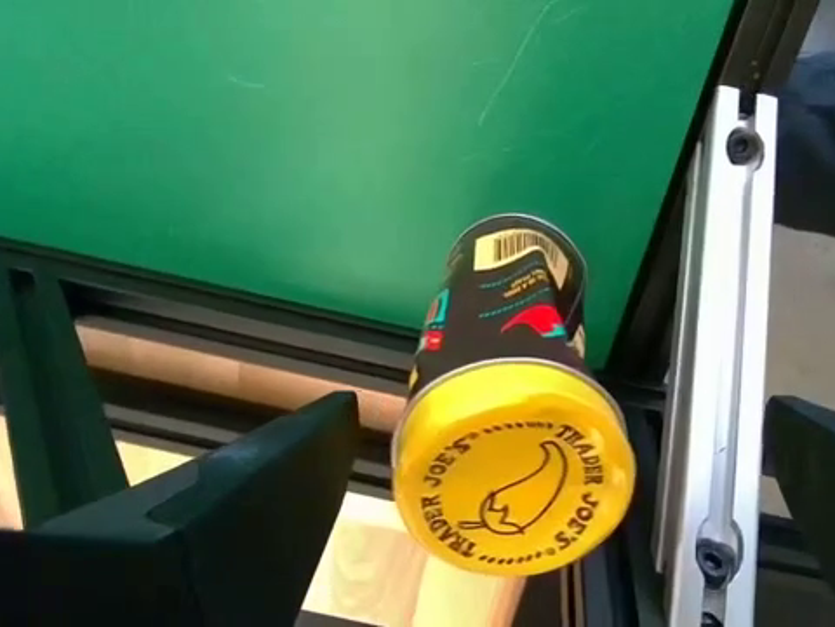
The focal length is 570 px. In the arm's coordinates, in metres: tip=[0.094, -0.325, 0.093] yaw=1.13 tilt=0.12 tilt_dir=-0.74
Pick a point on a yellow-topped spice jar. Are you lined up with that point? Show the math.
Yellow-topped spice jar: pixel (508, 410)
Spot straight below the gripper: (544, 417)
Offset right in the picture ~ -0.007 m
Offset up in the picture ~ 0.008 m
Picture right, in the arm's axes = (cos(yaw), sin(yaw)) = (cos(1.13), sin(1.13)) = (0.427, 0.904)
Picture up, in the arm's axes = (-sin(yaw), cos(yaw)) = (-0.904, 0.427)
Move = offset right * picture right + offset up * picture up = -0.007 * (0.427, 0.904) + 0.008 * (-0.904, 0.427) = (-0.010, -0.003) m
New position = tip + move = (0.094, -0.325) + (-0.010, -0.003) = (0.084, -0.328) m
Distance to move = sqrt((-0.010)**2 + (-0.003)**2) = 0.010 m
Lined up (within 0.02 m)? 0.010 < 0.02, so yes
